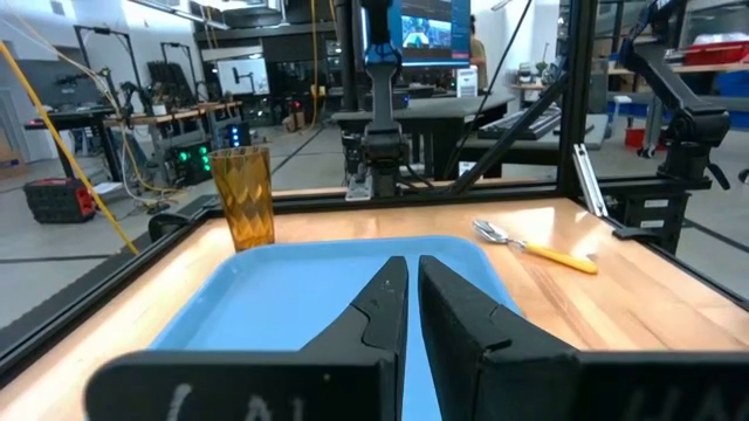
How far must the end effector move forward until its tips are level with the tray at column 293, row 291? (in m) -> Something like 0.329 m.
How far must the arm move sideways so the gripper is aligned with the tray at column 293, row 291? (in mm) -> Close to 121 mm to the left.
